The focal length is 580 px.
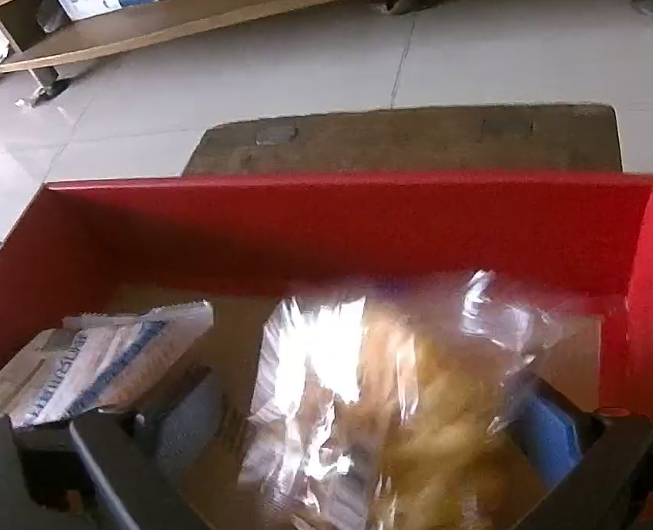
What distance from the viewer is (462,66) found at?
711 millimetres

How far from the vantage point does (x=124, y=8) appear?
890mm

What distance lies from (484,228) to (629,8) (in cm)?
69.8

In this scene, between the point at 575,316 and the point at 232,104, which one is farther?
the point at 232,104

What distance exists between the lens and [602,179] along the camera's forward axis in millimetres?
172

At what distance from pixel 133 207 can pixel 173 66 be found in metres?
0.779

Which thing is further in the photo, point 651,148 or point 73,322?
point 651,148

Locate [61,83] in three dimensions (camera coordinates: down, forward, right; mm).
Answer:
(-371, 1070, -555)

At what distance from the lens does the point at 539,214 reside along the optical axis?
0.621 ft

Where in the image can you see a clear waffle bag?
(395,405)

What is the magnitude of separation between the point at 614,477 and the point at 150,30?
89.7 cm

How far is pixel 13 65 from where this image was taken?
3.164 feet

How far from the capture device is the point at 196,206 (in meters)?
0.240

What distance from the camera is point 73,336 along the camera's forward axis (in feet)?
0.732

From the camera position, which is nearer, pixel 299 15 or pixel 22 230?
pixel 22 230

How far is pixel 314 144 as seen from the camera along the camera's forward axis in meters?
0.351

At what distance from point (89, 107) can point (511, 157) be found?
90.1cm

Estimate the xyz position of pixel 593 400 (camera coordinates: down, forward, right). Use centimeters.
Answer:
(5.0, 19.1, 9.7)
